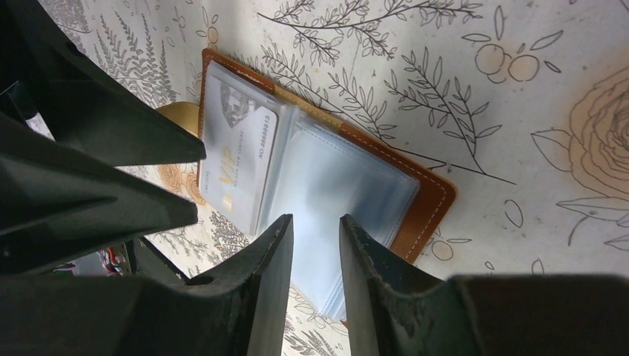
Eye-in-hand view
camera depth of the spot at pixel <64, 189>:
12.2cm
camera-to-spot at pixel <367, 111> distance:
13.8cm
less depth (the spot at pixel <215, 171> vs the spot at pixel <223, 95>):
The spot at pixel <223, 95>
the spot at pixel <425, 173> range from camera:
13.0cm
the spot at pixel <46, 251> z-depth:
13.5cm
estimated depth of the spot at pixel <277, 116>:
15.7cm
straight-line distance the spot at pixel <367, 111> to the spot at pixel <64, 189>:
12.4cm
